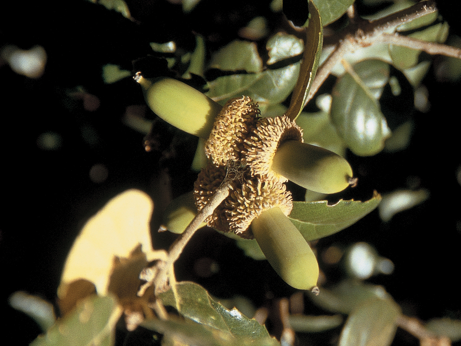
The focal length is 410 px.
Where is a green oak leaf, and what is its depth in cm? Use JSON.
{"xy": [318, 220], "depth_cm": 14.9}
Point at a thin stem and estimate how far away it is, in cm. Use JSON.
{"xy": [190, 232], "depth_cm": 12.6}
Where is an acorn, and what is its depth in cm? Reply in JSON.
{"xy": [294, 157], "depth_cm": 12.1}
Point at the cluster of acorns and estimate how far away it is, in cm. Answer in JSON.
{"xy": [253, 171], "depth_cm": 13.0}
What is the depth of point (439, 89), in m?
0.202
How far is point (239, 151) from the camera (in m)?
0.131
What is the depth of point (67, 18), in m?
0.157
